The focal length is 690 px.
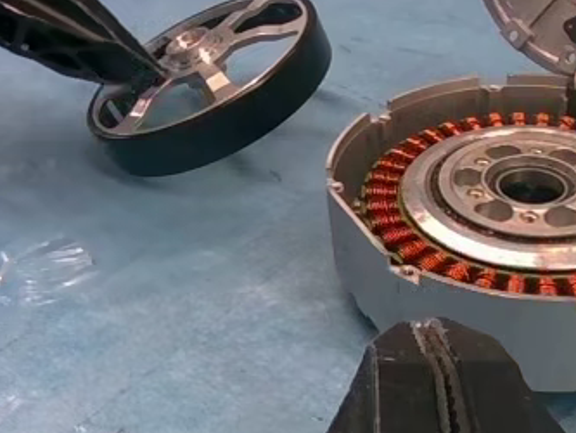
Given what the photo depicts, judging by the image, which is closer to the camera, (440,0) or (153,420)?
(153,420)

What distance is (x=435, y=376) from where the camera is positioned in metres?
0.076

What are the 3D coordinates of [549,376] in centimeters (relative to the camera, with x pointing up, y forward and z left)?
(-3.2, 13.2, -5.2)

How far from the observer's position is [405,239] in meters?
0.154

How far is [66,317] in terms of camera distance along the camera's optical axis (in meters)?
0.182

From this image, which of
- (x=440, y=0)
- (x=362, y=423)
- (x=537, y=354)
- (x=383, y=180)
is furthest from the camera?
(x=440, y=0)

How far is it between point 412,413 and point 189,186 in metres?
0.167

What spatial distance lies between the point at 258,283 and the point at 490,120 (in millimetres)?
79

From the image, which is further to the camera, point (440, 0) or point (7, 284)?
point (440, 0)

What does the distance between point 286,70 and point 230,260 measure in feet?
0.202

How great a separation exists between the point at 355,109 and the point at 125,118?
84 mm

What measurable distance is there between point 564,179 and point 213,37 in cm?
13.8

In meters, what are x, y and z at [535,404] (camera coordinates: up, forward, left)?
(-0.020, 0.071, -0.027)

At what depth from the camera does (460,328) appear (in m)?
0.087

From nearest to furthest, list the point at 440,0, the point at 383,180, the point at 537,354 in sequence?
the point at 537,354 → the point at 383,180 → the point at 440,0

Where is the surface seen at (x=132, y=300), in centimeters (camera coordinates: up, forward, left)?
(-2.3, 18.4, 4.1)

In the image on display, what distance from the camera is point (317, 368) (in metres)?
0.158

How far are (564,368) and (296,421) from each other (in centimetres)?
5.7

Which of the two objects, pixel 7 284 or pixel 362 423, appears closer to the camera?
pixel 362 423

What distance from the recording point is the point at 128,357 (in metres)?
0.167

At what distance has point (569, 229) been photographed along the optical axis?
0.475ft

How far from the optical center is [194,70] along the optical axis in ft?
0.767

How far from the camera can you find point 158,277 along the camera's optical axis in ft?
0.628
